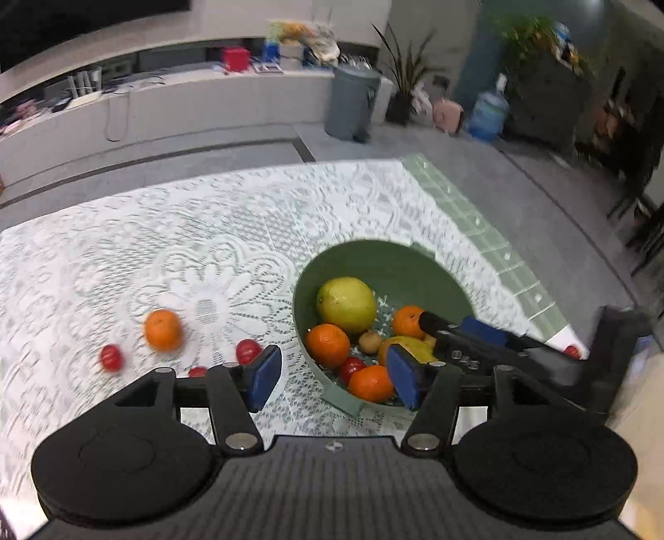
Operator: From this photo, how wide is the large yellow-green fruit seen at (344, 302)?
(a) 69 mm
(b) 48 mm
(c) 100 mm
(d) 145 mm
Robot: (a) 69 mm
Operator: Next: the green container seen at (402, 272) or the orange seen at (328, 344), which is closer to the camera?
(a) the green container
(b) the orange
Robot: (b) the orange
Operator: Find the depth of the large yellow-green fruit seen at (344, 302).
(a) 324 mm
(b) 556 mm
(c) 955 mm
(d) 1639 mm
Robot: (a) 324 mm
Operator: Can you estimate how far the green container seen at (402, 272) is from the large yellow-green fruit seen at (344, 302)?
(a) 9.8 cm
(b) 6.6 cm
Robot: (a) 9.8 cm
